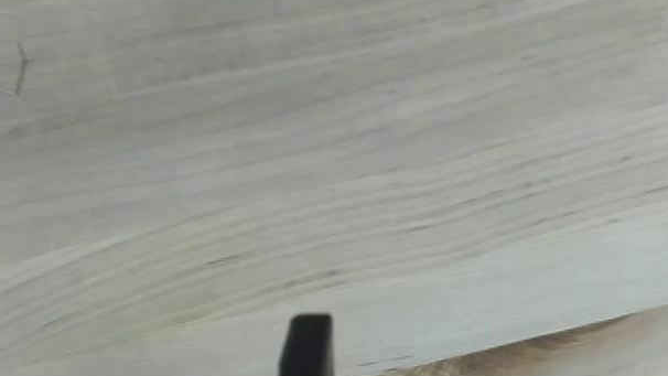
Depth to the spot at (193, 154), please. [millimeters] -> 292 mm
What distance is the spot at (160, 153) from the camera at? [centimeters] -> 29.1 cm
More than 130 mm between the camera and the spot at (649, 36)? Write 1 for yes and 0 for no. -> 1
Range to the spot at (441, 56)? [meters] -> 0.284 m
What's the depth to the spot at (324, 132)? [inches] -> 11.4 in
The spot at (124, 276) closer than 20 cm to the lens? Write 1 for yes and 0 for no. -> 0
